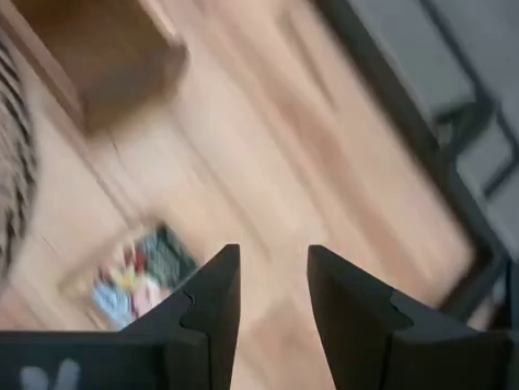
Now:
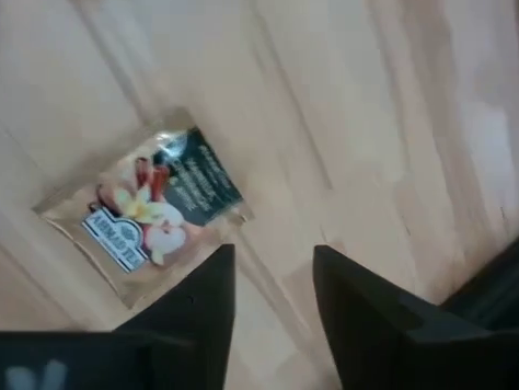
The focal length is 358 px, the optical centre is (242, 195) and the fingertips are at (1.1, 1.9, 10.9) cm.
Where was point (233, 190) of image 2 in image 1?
[193, 263]
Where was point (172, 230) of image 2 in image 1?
[151, 294]
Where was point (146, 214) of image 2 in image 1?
[133, 284]
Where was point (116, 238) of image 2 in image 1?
[113, 303]
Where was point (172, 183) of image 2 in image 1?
[149, 261]
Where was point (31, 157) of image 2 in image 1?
[57, 251]
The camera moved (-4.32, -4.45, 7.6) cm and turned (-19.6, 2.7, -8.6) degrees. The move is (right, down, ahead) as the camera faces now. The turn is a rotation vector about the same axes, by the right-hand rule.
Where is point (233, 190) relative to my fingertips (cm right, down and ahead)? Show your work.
Match in image 1: (193, 263)
Lens distortion: small
With the camera's turn undone = (193, 263) rotated by (19.6, -2.7, 8.6) degrees = (175, 130)
Shift in y = 130 - 190 = -60 px
Pixels from centre = 130 - 195 = -65 px
Depth = (focal length * move down - pixels from centre * move ahead) / shift = (358 * (-4.45) - (-65) * 7.6) / (-60) = (-1593.1 - (-494)) / (-60) = -1099.1 / (-60) = 18.3 cm
Right of the camera = (x - centre x) * depth / focal length = (233 - 242) * 18.3 / 358 = -0.5 cm
Down from the camera = (y - centre y) * depth / focal length = (190 - 195) * 18.3 / 358 = -0.3 cm
From the fingertips = (right, down, depth) - fingertips = (-0.5, -0.3, 18.3) - (1.1, 1.9, 10.9) = (-1.6, -2.2, 7.4) cm
Would closing now pinch that exact spot? no
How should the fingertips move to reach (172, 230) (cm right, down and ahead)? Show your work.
Match in image 1: (151, 294)
Lens distortion: small
With the camera's turn undone = (151, 294) rotated by (19.6, -2.7, 8.6) degrees = (131, 154)
Shift in y = 154 - 230 = -76 px
Pixels from centre = 154 - 195 = -41 px
Depth = (focal length * move down - pixels from centre * move ahead) / shift = (358 * (-4.45) - (-41) * 7.6) / (-76) = (-1593.1 - (-311.6)) / (-76) = -1281.5 / (-76) = 16.9 cm
Right of the camera = (x - centre x) * depth / focal length = (172 - 242) * 16.9 / 358 = -3.3 cm
Down from the camera = (y - centre y) * depth / focal length = (230 - 195) * 16.9 / 358 = 1.7 cm
From the fingertips = (right, down, depth) - fingertips = (-3.3, 1.7, 16.9) - (1.1, 1.9, 10.9) = (-4.4, -0.2, 6.0) cm
Would closing now pinch that exact spot? no
